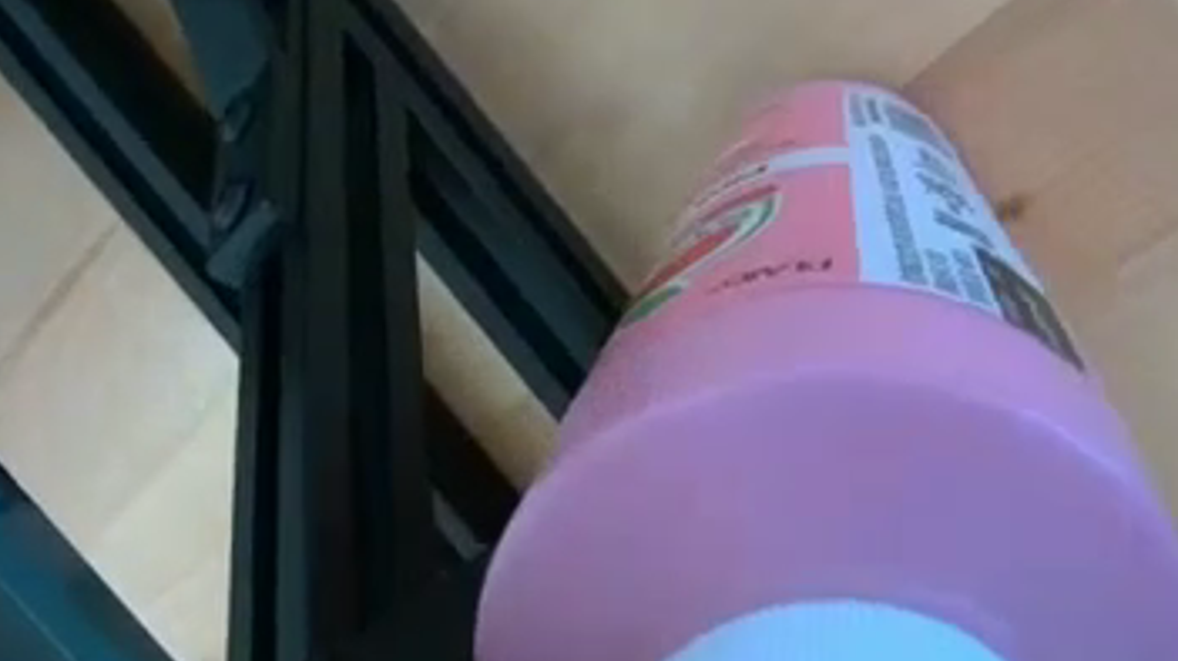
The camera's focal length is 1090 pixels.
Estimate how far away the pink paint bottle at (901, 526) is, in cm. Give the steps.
Physical size ≈ 4.3 cm
Edge pixels: (511, 526), (1169, 526)
Size in pixels = 1169 - 511 = 658 px
Depth = focal length · physical size / size in pixels = 1090 · 4.3 / 658 = 7.1 cm
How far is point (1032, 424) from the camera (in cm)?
6.7
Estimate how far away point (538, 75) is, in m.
0.209
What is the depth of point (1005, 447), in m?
0.067
